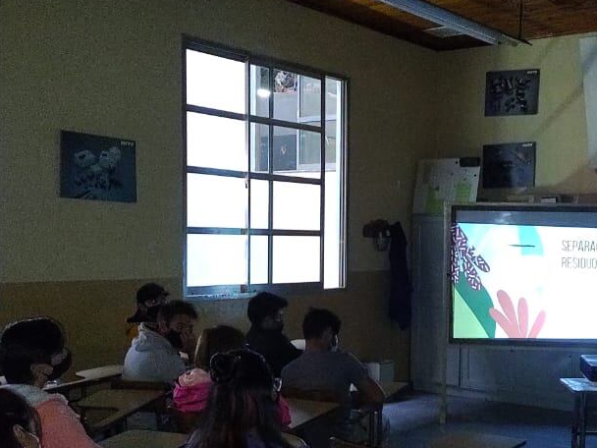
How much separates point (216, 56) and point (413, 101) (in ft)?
7.58

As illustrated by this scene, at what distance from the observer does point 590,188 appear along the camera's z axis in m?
7.23

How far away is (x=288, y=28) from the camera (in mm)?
6979

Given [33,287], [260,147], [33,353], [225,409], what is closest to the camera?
[225,409]

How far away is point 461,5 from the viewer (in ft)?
22.5

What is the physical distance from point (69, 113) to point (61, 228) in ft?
2.29

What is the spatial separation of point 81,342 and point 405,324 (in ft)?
10.7

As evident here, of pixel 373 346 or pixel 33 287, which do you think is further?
pixel 373 346

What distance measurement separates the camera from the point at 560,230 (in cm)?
667

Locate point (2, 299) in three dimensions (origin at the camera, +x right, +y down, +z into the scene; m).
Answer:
(-1.65, 0.44, 5.16)

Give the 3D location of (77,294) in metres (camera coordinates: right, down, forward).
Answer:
(-1.34, 0.44, 5.54)

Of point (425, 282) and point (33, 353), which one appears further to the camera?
point (425, 282)

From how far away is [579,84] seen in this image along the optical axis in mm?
7283

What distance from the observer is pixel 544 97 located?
7.54 meters

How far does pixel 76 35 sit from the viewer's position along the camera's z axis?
562 cm

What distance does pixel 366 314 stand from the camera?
7.66 meters

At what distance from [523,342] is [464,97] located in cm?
259

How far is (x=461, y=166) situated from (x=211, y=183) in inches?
99.2

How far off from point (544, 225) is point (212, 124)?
8.74ft

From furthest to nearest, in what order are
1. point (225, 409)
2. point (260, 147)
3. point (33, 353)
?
point (260, 147) > point (33, 353) > point (225, 409)

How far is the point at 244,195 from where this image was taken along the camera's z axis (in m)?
6.70

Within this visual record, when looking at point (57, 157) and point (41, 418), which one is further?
point (57, 157)

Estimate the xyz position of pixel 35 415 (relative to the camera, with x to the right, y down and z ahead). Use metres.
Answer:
(-0.78, 0.58, 2.71)
